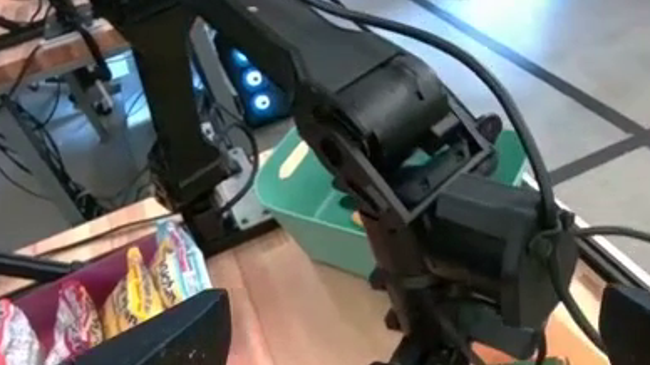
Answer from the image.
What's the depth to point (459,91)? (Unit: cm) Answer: Roughly 252.3 cm.
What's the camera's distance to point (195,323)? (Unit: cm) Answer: Roughly 9.1 cm.
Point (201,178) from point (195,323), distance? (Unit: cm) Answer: Roughly 57.2 cm.
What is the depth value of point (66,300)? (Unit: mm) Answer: Roughly 592 mm.
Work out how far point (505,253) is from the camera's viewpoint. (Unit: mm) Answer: Roughly 261 mm.
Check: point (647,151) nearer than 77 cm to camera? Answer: No.
